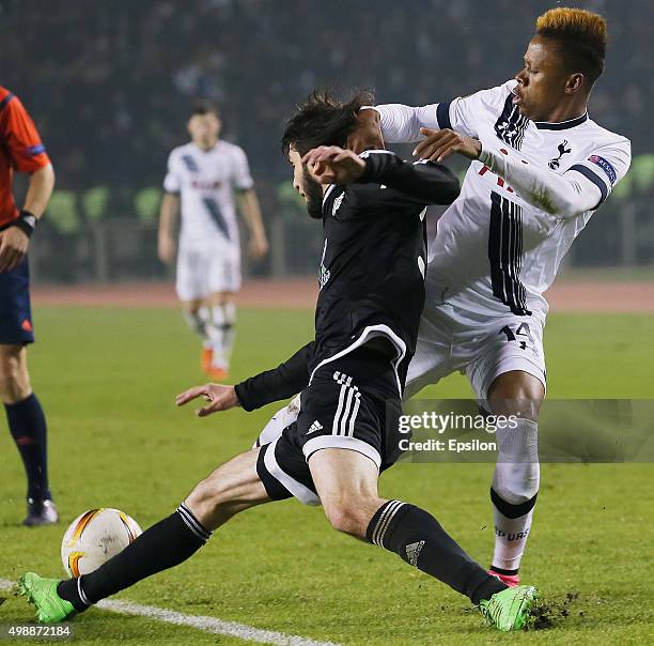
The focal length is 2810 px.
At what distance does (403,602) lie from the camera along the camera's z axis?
9125mm

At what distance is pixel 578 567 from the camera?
10258mm

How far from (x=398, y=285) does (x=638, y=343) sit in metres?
22.5

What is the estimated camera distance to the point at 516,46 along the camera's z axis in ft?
208

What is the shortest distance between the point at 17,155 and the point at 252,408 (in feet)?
13.2

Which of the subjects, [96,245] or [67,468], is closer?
[67,468]

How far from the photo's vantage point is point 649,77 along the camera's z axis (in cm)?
6303

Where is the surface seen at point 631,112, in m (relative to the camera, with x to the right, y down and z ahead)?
(6.74, -4.66, 62.41)

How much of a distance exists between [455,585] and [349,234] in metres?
1.16

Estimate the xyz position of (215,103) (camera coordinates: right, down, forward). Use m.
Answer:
(-2.53, -4.98, 63.87)

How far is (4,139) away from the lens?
1241 centimetres

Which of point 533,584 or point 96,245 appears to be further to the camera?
point 96,245

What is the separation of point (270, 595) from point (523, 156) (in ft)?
5.56

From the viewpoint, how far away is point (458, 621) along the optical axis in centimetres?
837

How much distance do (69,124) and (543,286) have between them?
55.3 m

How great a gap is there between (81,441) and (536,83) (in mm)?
9352

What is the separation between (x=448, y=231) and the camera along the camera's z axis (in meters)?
9.69

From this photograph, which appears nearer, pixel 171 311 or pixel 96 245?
pixel 171 311

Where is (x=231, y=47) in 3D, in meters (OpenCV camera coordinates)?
(-2.24, -6.45, 66.00)

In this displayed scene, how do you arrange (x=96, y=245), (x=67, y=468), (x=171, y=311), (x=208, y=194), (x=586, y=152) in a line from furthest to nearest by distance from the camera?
1. (x=96, y=245)
2. (x=171, y=311)
3. (x=208, y=194)
4. (x=67, y=468)
5. (x=586, y=152)

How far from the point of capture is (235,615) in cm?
884

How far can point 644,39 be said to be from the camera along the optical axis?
206ft

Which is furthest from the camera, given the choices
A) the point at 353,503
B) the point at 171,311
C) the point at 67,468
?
the point at 171,311
